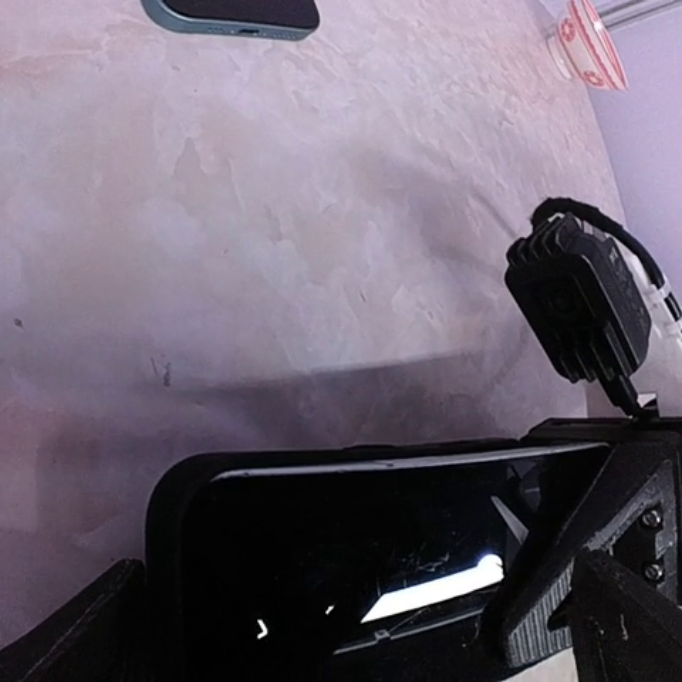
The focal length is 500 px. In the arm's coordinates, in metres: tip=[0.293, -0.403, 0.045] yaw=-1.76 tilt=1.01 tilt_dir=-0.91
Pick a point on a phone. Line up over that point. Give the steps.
Phone: at (367, 547)
Where the gripper would land: (342, 586)
Gap right in the image: about 0.006 m
Gap up in the image: about 0.008 m
Image right, in the arm's axes = (cos(yaw), sin(yaw)) = (cos(-1.76), sin(-1.76)) = (-0.188, -0.982)
Image up, in the arm's axes = (-sin(yaw), cos(yaw)) = (0.982, -0.188)
Move = gap right * image right + gap up * image up = 0.006 * (-0.188, -0.982) + 0.008 * (0.982, -0.188) = (0.007, -0.007) m
Goal = tip + move = (0.293, -0.403) + (0.007, -0.007) = (0.300, -0.410) m
Length of the move = sqrt(0.007^2 + (-0.007)^2) = 0.010 m
Lined up already (within 0.02 m)? 0.010 < 0.02, so yes
